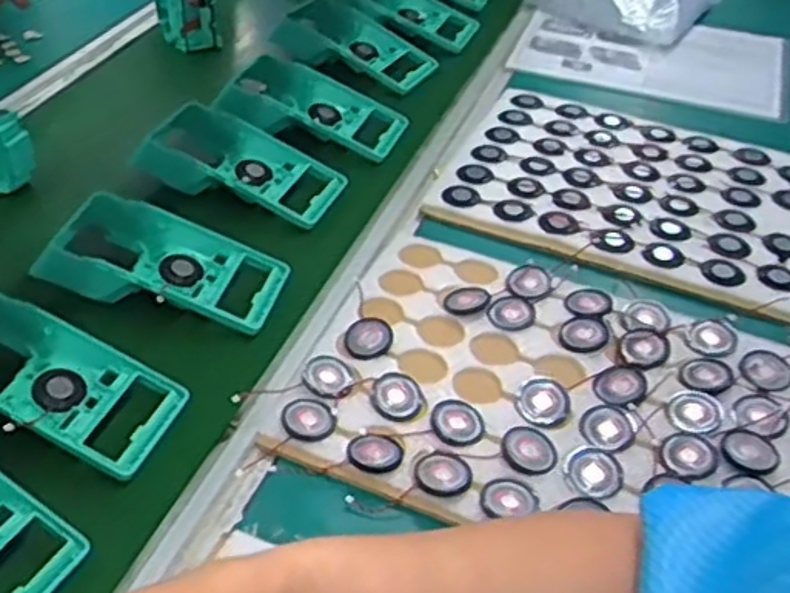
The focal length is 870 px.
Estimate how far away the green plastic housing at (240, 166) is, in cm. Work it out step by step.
Edge pixels: (156, 128), (326, 213)
True size ≈ 17.5 cm
Apparent size = √((326 − 156)² + (213 − 128)²) = 190 px
Depth = focal length × true size / apparent size = 870 × 17.5 / 190 = 80.1 cm
